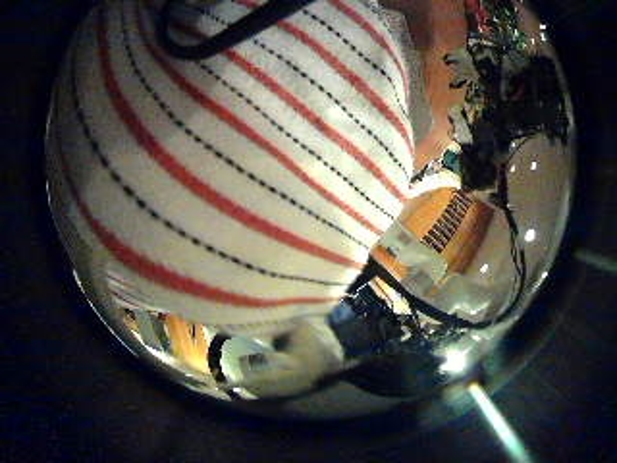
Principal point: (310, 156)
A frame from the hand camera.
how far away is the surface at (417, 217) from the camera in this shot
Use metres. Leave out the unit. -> 3.93
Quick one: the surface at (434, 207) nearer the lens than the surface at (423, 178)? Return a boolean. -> False
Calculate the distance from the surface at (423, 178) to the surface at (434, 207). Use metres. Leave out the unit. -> 4.92
